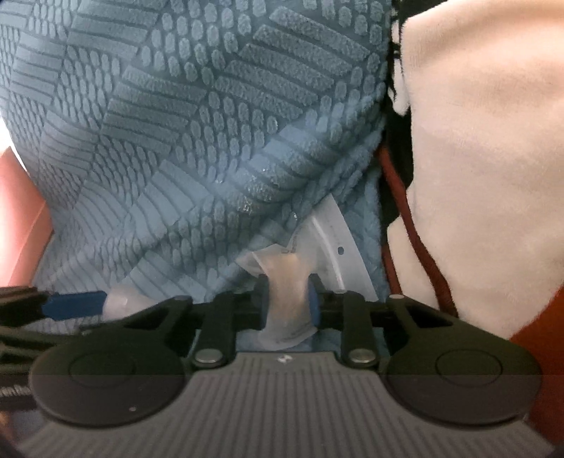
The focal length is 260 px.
1. Tell me whether the spot at pixel (71, 136) is closer to the camera than the spot at pixel (414, 85).
no
2. Tell me: the spot at pixel (101, 189) or the spot at pixel (387, 49), which is nearer the camera?
That would be the spot at pixel (387, 49).
3. Of the spot at pixel (460, 307) and the spot at pixel (197, 192), which lies nearer to the camera?
It's the spot at pixel (460, 307).
4. From the camera's point of view, is the spot at pixel (183, 226) more than 16 inches away?
no
